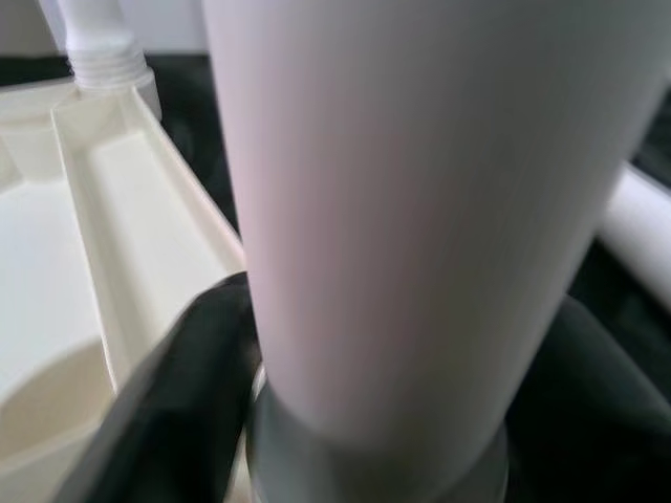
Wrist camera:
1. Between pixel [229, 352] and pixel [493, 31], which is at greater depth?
Pixel [229, 352].
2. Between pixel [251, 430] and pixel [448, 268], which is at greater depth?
Pixel [251, 430].
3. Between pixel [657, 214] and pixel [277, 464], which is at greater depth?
Pixel [657, 214].
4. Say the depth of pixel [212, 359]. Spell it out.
Six centimetres.
